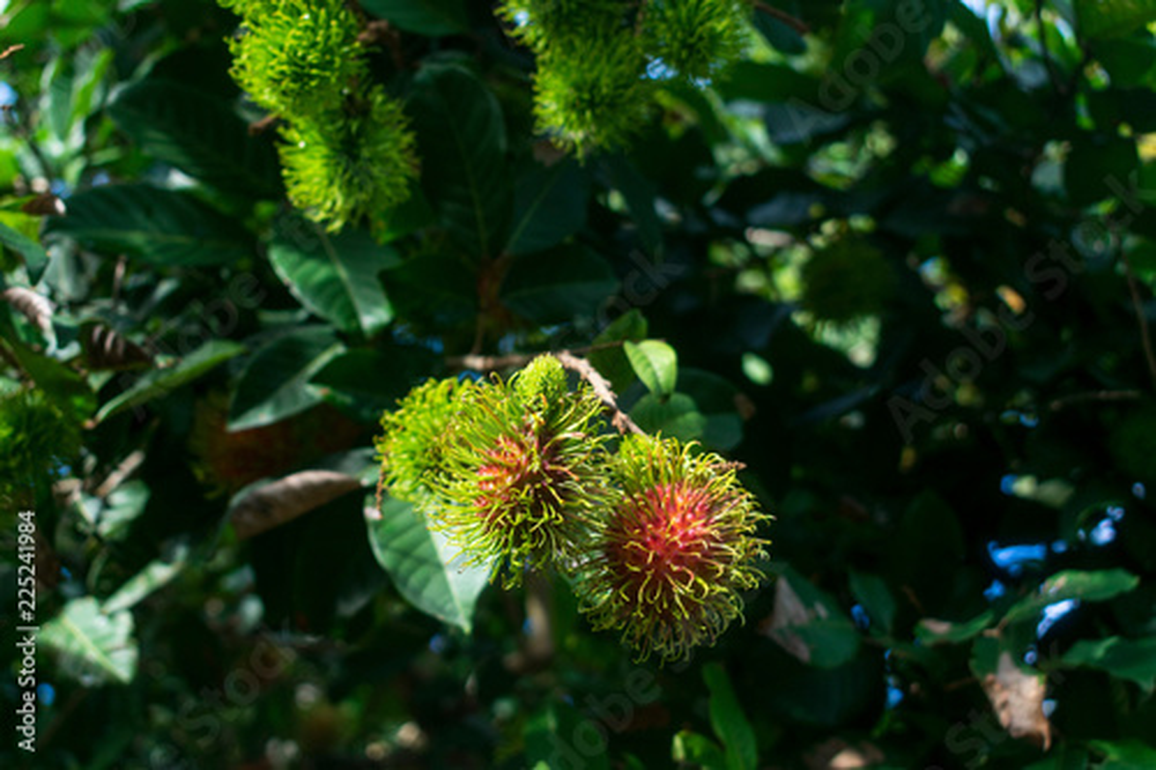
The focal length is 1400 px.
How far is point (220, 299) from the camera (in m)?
0.587
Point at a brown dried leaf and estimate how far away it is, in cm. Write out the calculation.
Pixel: (287, 500)
Endpoints: (232, 521), (352, 477)
Span in the image = √((352 - 232)² + (521 - 477)²) = 128 px
Real span ≈ 4.4 cm
Distance = focal length · real span / span in the image = 1400 · 4.4 / 128 = 48.1 cm
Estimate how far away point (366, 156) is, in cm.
45.6
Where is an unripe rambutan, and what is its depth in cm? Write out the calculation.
Pixel: (523, 472)
Endpoints: (505, 583), (551, 357)
Span in the image = √((551 - 505)² + (583 - 357)²) = 231 px
Real span ≈ 6.3 cm
Distance = focal length · real span / span in the image = 1400 · 6.3 / 231 = 38.2 cm
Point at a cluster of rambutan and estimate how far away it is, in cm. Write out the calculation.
Pixel: (576, 505)
Endpoints: (387, 412), (747, 588)
Span in the image = √((747 - 387)² + (588 - 412)²) = 401 px
Real span ≈ 11.1 cm
Distance = focal length · real span / span in the image = 1400 · 11.1 / 401 = 38.8 cm
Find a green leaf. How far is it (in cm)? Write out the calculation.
Pixel: (151, 227)
Endpoints: (49, 218), (250, 243)
Span in the image = √((250 - 49)² + (243 - 218)²) = 203 px
Real span ≈ 7.7 cm
Distance = focal length · real span / span in the image = 1400 · 7.7 / 203 = 53.1 cm
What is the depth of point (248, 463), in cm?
54.1
